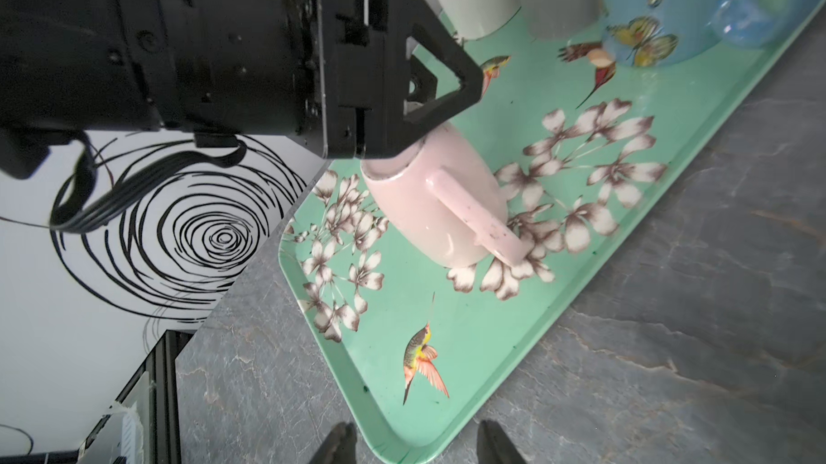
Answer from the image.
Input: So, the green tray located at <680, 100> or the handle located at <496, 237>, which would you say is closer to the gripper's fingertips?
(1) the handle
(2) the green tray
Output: 1
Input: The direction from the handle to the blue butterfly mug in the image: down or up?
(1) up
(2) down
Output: 1
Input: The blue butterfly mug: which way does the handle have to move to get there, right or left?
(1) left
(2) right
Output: 2
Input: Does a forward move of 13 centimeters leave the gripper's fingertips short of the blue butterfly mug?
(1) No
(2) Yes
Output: 2
